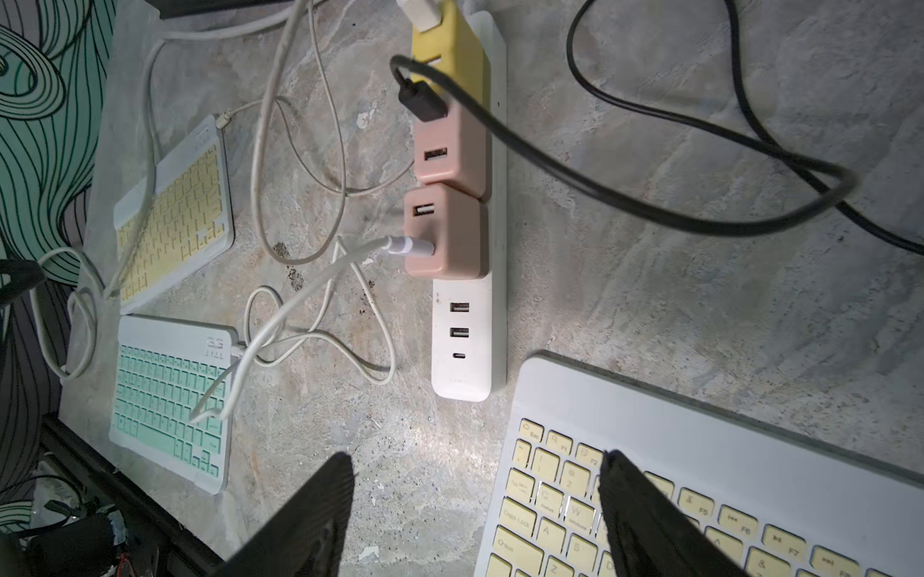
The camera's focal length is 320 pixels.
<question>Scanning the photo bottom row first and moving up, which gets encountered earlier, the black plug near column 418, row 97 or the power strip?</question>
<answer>the power strip</answer>
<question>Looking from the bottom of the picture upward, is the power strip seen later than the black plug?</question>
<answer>no</answer>
